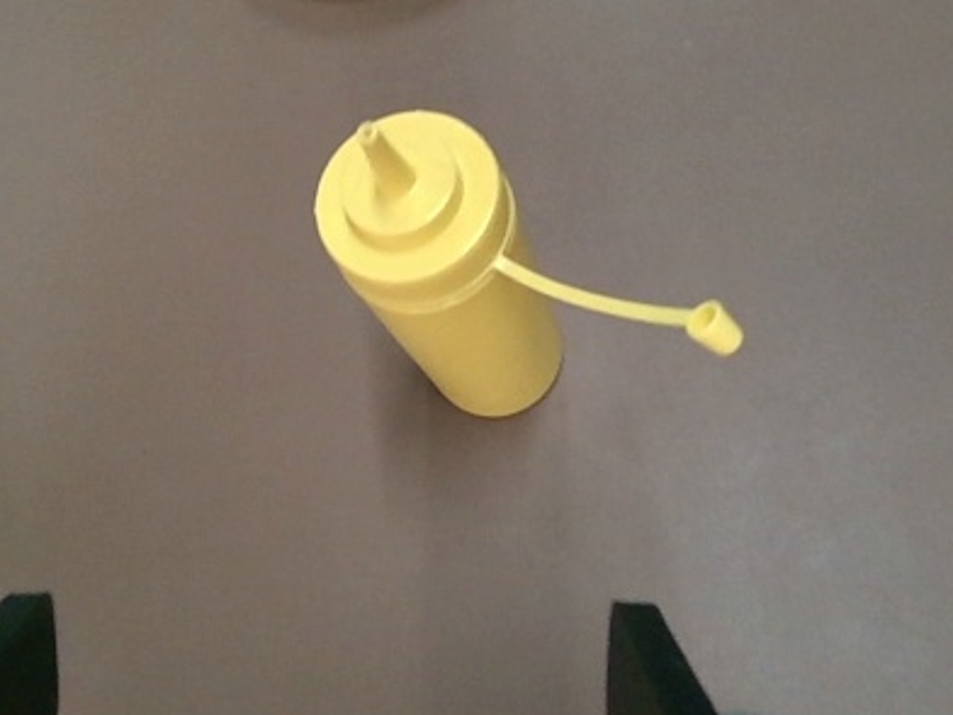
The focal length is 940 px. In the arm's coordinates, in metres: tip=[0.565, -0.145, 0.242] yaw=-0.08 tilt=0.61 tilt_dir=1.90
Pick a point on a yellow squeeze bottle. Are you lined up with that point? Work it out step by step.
Yellow squeeze bottle: at (414, 203)
Where the gripper would land, going straight down: (537, 671)
Error right in the image ≈ -0.003 m
Error up in the image ≈ 0.126 m
Image right, in the arm's axes = (cos(yaw), sin(yaw)) = (cos(-0.08), sin(-0.08)) = (0.997, -0.080)
Image up, in the arm's axes = (-sin(yaw), cos(yaw)) = (0.080, 0.997)
Move = error right × image right + error up × image up = -0.003 × (0.997, -0.080) + 0.126 × (0.080, 0.997) = (0.007, 0.126) m
New position = tip + move = (0.565, -0.145) + (0.007, 0.126) = (0.572, -0.019) m
Distance to move = √(0.007² + 0.126²) = 0.126 m
Lined up (within 0.02 m)? 0.126 ≥ 0.02, so no
